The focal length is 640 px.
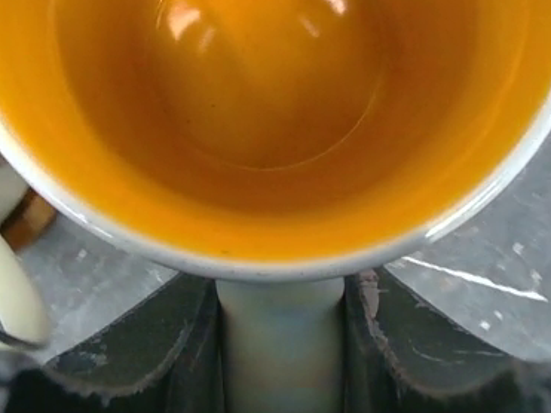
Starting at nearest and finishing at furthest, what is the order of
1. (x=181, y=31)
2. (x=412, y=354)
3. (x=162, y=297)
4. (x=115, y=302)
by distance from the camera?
(x=412, y=354) → (x=162, y=297) → (x=181, y=31) → (x=115, y=302)

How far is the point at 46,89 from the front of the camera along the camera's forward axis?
0.313 ft

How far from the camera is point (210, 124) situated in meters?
0.145

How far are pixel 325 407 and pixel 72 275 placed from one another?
0.175 meters

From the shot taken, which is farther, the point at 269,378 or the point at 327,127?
the point at 327,127

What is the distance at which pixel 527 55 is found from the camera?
0.089 meters

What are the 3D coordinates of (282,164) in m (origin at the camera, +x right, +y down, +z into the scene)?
(0.002, -0.010, 0.146)

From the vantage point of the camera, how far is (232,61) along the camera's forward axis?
14.2 centimetres

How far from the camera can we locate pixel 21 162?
0.257 feet

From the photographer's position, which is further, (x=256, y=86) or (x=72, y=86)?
(x=256, y=86)

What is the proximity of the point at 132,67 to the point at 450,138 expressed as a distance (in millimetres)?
69

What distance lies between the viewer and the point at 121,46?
0.417 ft

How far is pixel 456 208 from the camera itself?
82 mm

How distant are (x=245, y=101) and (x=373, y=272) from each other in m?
0.055

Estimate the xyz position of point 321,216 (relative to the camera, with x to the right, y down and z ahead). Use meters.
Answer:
(0.007, 0.001, 0.099)

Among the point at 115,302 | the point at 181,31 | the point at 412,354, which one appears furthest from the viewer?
the point at 115,302

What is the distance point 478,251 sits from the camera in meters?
0.268

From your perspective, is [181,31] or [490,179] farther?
[181,31]

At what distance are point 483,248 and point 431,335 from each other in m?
0.198

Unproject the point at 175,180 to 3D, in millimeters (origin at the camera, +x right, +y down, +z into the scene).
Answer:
(-17, -5, 111)

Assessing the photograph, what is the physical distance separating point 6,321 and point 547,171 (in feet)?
0.712

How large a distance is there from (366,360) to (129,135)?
0.063 m

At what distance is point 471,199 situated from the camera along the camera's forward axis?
3.21 inches
